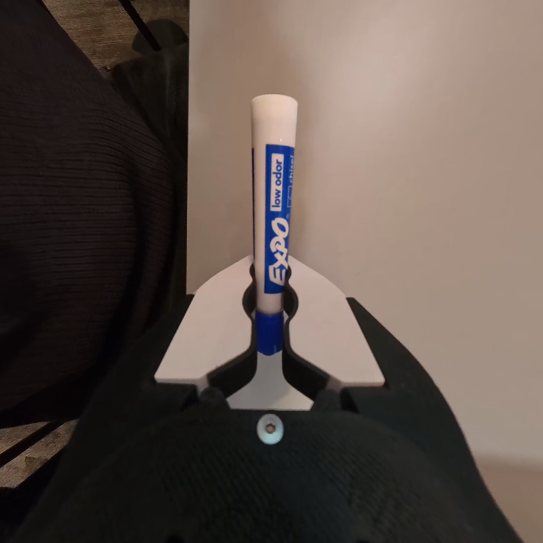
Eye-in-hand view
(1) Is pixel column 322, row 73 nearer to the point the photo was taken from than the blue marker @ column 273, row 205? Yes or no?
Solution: No.
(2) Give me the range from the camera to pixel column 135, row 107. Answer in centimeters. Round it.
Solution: About 27 centimeters from the camera.
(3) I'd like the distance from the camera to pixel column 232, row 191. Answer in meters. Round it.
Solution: It's roughly 0.19 meters from the lens.
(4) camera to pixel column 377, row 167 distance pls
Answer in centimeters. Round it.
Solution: Close to 18 centimeters.
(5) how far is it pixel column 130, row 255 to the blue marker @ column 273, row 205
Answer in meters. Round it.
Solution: Somewhere around 0.16 meters.
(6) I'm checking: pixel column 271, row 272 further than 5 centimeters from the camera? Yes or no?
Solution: Yes.
